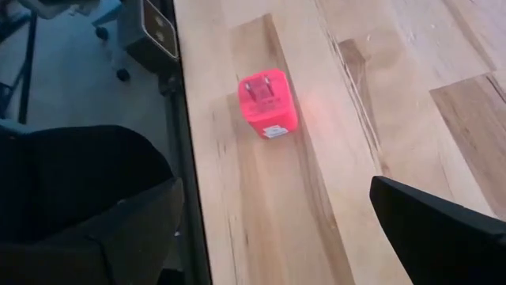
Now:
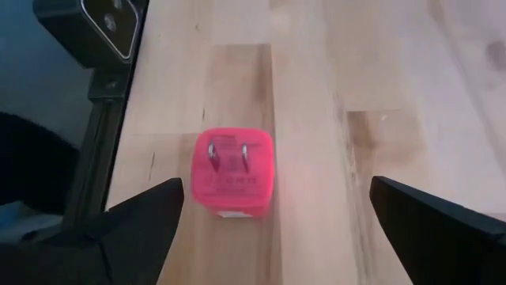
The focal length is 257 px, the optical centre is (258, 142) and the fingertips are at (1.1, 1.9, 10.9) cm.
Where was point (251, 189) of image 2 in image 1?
[278, 104]
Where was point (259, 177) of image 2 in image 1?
[282, 96]
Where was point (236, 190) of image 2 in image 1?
[269, 107]
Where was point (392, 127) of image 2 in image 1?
[375, 42]
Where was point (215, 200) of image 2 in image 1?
[258, 117]
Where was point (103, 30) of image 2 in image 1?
[159, 42]
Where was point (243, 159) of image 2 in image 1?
[269, 88]
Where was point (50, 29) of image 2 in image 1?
[131, 53]
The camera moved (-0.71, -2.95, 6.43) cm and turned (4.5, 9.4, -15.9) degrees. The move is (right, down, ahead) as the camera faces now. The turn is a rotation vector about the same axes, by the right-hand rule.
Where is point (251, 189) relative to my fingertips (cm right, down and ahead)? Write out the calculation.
Match in image 1: (278, 104)
Lens distortion: small
With the camera's turn undone = (278, 104) rotated by (-4.5, -9.4, 15.9) degrees = (243, 125)
Shift in y = 125 - 189 = -64 px
Pixels from centre = 125 - 142 = -17 px
Depth = (focal length · move down - pixels from centre · move ahead) / shift = (257 · (-2.95) - (-17) · 6.43) / (-64) = (-758.15 - (-109.31)) / (-64) = -648.84 / (-64) = 10.1 cm
Right of the camera = (x - centre x) · depth / focal length = (251 - 258) · 10.1 / 257 = -0.3 cm
Down from the camera = (y - centre y) · depth / focal length = (189 - 142) · 10.1 / 257 = 1.8 cm
From the fingertips = (right, down, depth) - fingertips = (-0.3, 1.8, 10.1) - (1.1, 1.9, 10.9) = (-1.4, -0.1, -0.8) cm
Is that point where the fingertips would close? yes
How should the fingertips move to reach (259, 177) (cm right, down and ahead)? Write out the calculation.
Match in image 1: (282, 96)
Lens distortion: small
With the camera's turn undone = (282, 96) rotated by (-4.5, -9.4, 15.9) degrees = (249, 119)
Shift in y = 119 - 177 = -58 px
Pixels from centre = 119 - 142 = -23 px
Depth = (focal length · move down - pixels from centre · move ahead) / shift = (257 · (-2.95) - (-23) · 6.43) / (-58) = (-758.15 - (-147.89)) / (-58) = -610.26 / (-58) = 10.5 cm
Right of the camera = (x - centre x) · depth / focal length = (259 - 258) · 10.5 / 257 = 0.0 cm
Down from the camera = (y - centre y) · depth / focal length = (177 - 142) · 10.5 / 257 = 1.4 cm
From the fingertips = (right, down, depth) - fingertips = (0.0, 1.4, 10.5) - (1.1, 1.9, 10.9) = (-1.1, -0.5, -0.4) cm
Is that point where the fingertips would close? yes
